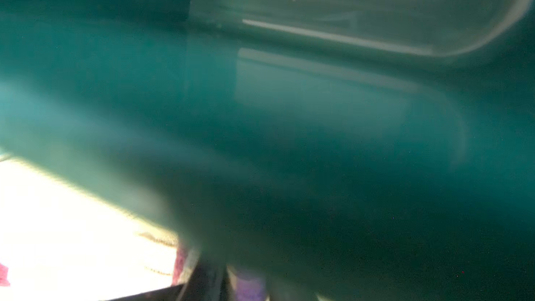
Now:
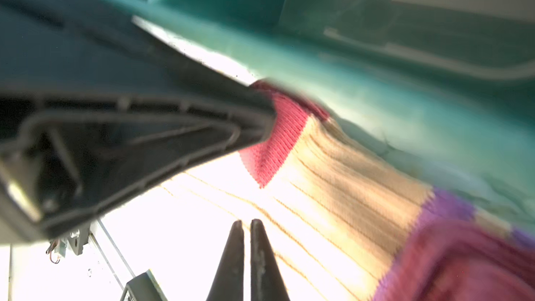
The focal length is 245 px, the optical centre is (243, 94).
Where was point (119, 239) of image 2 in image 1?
out of view
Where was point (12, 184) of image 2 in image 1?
out of view
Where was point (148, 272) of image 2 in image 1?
out of view
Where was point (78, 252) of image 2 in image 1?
out of view
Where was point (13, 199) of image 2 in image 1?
out of view
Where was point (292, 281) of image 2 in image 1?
out of view
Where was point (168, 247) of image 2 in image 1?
out of view
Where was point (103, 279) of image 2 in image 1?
out of view
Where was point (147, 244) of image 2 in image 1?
out of view
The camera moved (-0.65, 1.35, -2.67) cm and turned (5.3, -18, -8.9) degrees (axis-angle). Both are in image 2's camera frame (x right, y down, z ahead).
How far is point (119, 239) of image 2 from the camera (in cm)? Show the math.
In image 1: out of view, so can't triangulate
Depth by eye ≈ 26.2 cm
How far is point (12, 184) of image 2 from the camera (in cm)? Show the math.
In image 1: out of view, so can't triangulate
Depth by eye ≈ 5.7 cm
